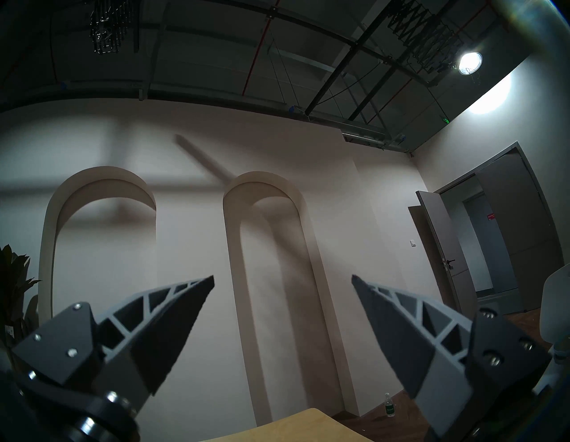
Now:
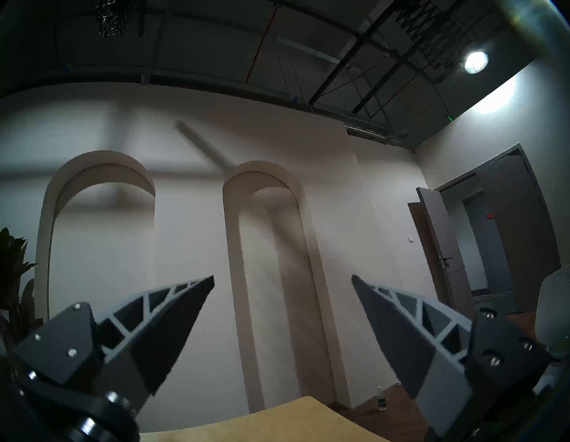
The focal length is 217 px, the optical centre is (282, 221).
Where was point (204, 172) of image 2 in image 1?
[204, 184]
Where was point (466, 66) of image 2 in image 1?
[460, 68]
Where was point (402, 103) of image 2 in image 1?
[398, 107]
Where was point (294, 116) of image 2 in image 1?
[291, 126]
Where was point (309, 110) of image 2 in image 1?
[306, 119]
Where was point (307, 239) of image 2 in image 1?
[308, 247]
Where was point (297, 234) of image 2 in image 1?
[298, 242]
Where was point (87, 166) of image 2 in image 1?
[87, 182]
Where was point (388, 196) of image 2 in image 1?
[388, 201]
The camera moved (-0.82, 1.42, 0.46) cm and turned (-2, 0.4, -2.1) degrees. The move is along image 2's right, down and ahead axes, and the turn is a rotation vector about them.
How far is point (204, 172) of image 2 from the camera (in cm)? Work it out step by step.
In image 1: (204, 184)
Lens distortion: small
Corrected for the turn = (204, 184) rotated by (2, -0.4, 2.1) degrees = (203, 173)
Disparity in x = 203 - 204 = -1 px, too small to triangulate
Depth ≈ 172.5 cm
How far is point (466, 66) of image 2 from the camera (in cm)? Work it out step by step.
In image 1: (460, 68)
Lens distortion: too large to triangulate
Depth ≈ 219.9 cm
